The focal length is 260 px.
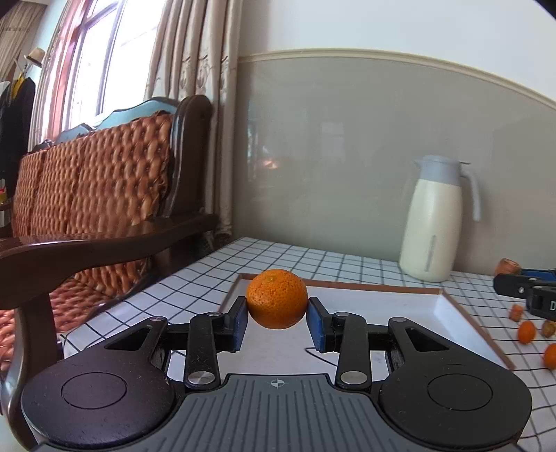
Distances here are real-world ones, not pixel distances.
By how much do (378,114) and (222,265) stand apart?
1.776 ft

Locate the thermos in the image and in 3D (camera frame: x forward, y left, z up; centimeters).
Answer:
(436, 223), at (47.5, -33.1, 3.6)

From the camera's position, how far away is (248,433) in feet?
0.139

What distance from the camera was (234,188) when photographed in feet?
2.542

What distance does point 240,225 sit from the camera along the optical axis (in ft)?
2.610

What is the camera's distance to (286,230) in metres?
0.750

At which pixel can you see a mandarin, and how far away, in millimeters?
(277,298), 139 millimeters

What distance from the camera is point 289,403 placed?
0.052m

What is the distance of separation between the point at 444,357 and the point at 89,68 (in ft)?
6.837

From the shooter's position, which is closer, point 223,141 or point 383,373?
point 383,373

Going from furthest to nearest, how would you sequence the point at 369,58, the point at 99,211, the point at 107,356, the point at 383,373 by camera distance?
the point at 99,211 > the point at 369,58 > the point at 383,373 > the point at 107,356

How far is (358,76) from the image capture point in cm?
58.0

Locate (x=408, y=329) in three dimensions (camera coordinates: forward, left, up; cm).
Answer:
(8.6, -4.9, -3.4)

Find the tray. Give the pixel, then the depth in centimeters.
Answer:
(451, 306), 32.3 centimeters

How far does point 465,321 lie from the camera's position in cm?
28.1

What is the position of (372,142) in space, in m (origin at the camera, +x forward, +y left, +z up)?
(0.615, -0.244, 0.256)

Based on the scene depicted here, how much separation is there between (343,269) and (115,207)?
631mm

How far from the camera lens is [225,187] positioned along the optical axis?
734mm

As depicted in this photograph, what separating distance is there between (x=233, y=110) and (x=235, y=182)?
220 millimetres

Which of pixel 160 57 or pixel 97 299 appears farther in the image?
pixel 160 57
